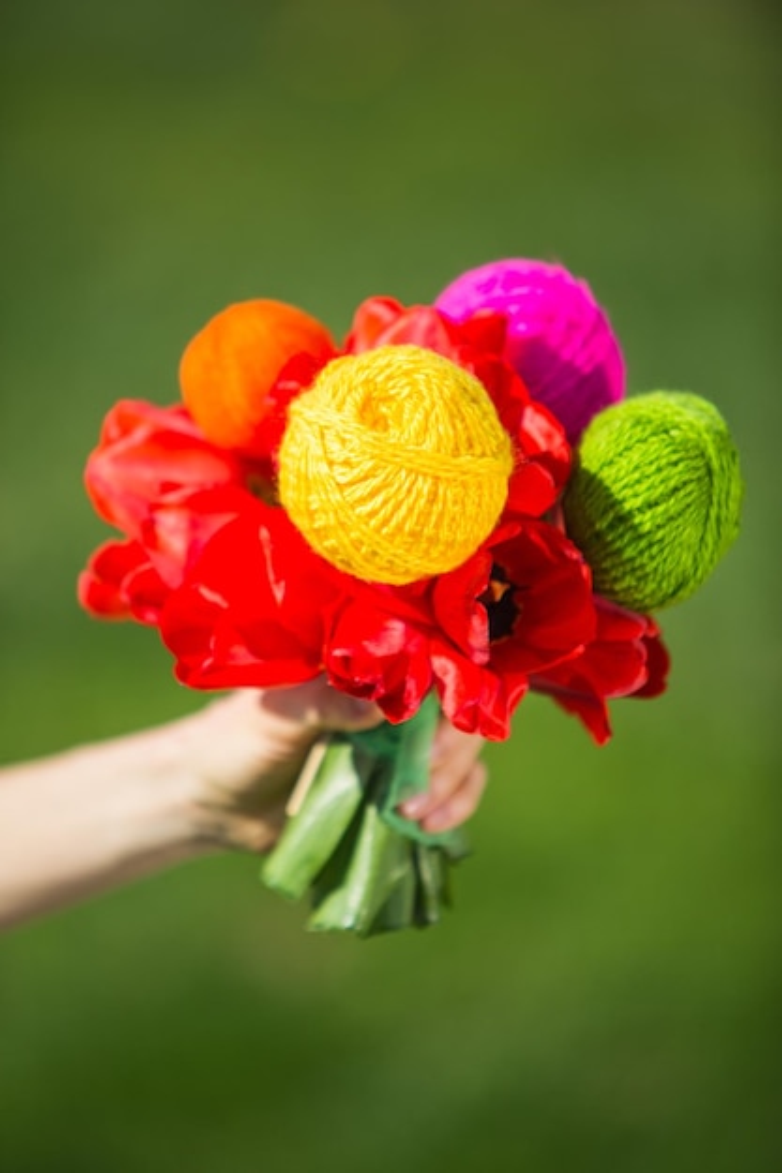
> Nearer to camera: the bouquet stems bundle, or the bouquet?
bouquet
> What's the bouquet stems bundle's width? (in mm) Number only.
71
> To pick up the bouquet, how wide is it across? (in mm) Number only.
197
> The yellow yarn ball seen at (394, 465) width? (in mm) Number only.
74
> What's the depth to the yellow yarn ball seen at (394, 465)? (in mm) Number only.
728
